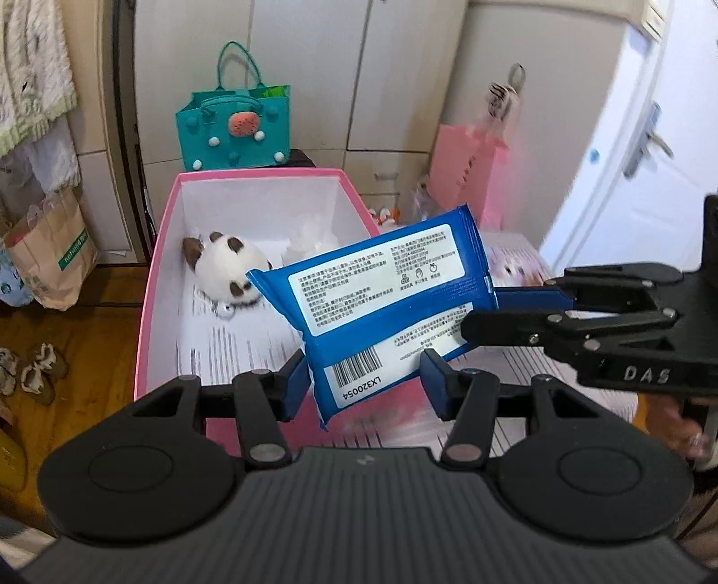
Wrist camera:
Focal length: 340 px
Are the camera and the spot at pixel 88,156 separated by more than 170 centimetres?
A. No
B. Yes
A.
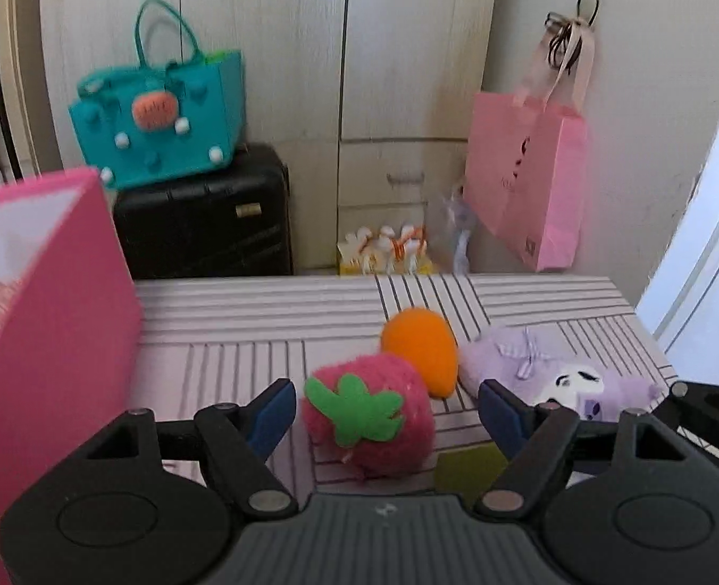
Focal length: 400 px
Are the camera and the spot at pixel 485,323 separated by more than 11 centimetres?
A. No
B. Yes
B.
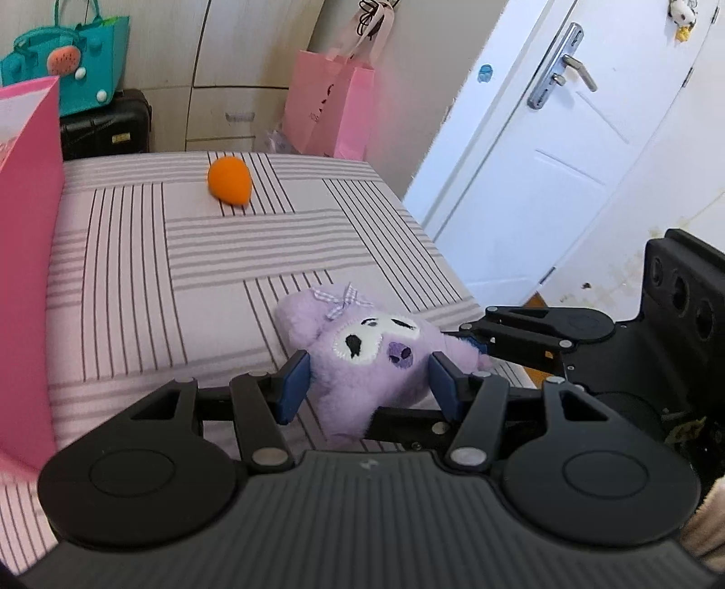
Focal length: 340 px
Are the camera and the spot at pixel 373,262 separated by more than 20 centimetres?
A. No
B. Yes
B.
